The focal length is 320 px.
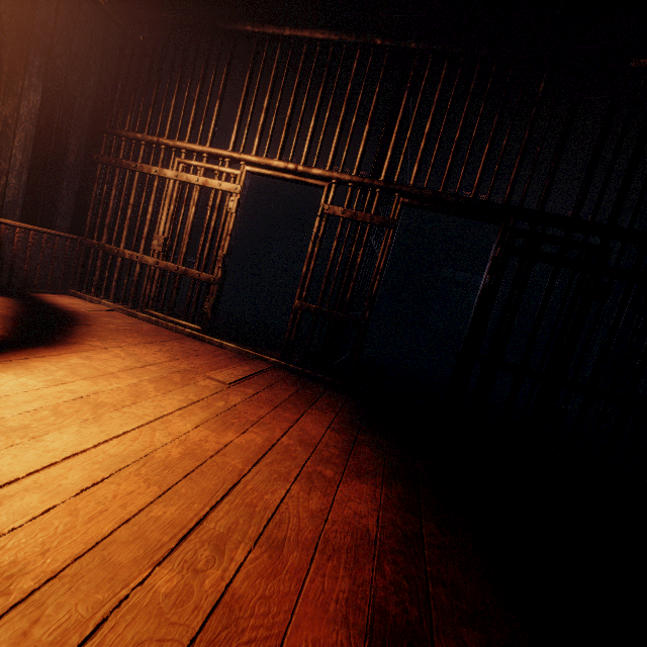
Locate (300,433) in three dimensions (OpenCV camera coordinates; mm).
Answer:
(-171, 824, 2432)

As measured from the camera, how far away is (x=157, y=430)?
1949mm

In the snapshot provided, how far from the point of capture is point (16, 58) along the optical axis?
3.53m

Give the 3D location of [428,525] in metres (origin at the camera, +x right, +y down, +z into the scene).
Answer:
(0.57, 1.10, 1.77)

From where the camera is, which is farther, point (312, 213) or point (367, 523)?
point (312, 213)

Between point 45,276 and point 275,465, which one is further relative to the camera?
point 45,276

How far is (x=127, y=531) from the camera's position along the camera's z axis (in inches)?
48.4

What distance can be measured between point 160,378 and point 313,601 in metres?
2.12

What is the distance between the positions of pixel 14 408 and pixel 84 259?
3.79m

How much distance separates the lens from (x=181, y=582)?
1095 mm

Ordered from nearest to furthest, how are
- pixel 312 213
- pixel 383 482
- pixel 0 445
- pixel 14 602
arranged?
pixel 14 602 → pixel 0 445 → pixel 383 482 → pixel 312 213

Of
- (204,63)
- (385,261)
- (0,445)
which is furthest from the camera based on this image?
(204,63)

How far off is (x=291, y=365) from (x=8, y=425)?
2633mm

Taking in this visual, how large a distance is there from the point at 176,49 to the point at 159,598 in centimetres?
574

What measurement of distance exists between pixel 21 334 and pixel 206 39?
14.6 ft

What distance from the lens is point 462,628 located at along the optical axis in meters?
1.22

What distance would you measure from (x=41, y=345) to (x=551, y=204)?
8.33m

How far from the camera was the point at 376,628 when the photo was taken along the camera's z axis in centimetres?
113

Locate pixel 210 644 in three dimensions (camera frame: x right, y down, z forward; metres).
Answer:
(-0.33, 0.94, 0.94)

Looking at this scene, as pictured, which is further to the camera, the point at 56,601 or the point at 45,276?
the point at 45,276

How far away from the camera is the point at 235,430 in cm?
221

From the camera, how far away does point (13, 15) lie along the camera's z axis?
3.41 meters

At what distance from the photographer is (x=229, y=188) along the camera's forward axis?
410 centimetres
